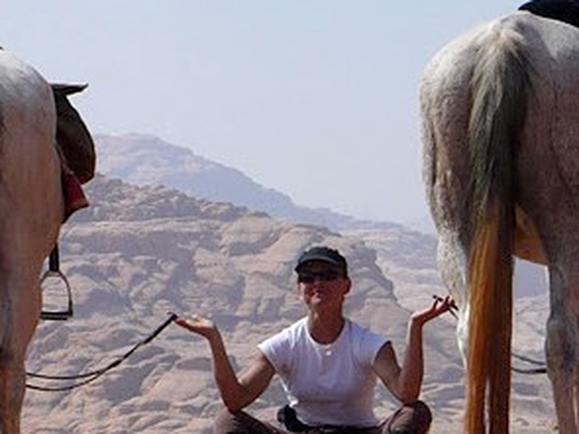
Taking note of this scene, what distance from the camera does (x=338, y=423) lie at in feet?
28.8

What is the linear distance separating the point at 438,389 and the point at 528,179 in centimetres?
6049

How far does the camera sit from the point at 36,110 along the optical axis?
25.2 feet

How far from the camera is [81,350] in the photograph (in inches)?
2688

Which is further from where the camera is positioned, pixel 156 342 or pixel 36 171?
pixel 156 342

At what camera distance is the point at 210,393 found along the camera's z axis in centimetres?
6324

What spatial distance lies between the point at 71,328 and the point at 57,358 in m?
4.53

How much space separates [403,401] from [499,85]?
1833mm

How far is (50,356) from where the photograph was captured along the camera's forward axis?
2700 inches

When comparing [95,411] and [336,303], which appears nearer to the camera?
[336,303]

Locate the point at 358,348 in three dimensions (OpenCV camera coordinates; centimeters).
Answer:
(33, 63, 870)

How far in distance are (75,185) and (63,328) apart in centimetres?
6455

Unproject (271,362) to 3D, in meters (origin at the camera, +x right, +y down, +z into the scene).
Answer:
(-0.09, 0.71, 8.79)

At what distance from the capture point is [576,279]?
761 centimetres

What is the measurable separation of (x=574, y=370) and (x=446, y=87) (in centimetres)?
132

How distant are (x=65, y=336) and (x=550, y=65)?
210ft

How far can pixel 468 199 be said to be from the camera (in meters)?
7.63

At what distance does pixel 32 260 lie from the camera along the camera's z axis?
7.61 meters

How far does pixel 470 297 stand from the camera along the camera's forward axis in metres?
7.48

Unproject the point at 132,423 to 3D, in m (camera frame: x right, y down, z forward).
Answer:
(-5.26, 6.90, 60.33)

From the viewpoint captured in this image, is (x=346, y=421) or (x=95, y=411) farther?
(x=95, y=411)
